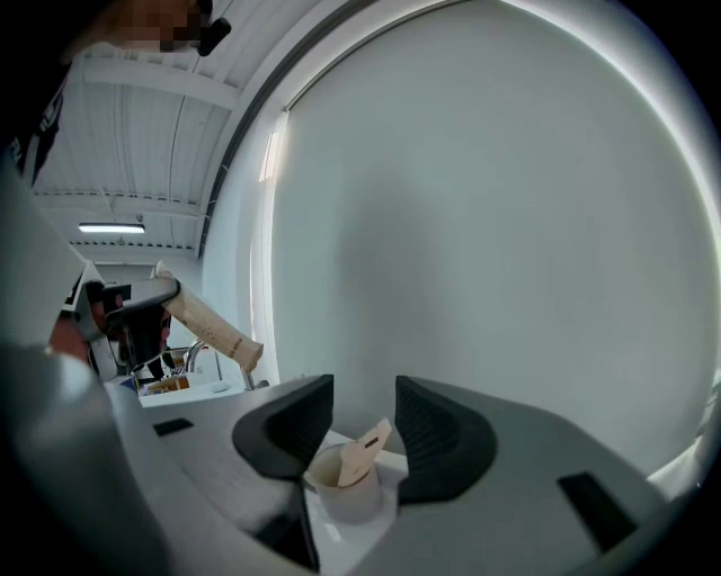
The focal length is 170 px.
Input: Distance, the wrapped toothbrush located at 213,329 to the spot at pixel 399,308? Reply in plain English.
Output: 32.3cm or so.
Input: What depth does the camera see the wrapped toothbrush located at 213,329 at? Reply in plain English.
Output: The wrapped toothbrush located at 213,329 sits about 16.5cm away.
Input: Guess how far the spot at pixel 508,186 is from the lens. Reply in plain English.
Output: 22.9cm, roughly.
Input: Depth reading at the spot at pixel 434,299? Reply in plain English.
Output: It's roughly 31.6cm from the lens.
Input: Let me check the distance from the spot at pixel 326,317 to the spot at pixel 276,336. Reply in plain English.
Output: Roughly 32.2cm.
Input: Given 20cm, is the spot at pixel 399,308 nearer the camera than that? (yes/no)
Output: No
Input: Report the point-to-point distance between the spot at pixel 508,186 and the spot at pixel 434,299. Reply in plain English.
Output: Estimated: 26.4cm.
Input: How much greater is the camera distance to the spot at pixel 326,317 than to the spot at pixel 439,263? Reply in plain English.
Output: I'd say 17.7cm.
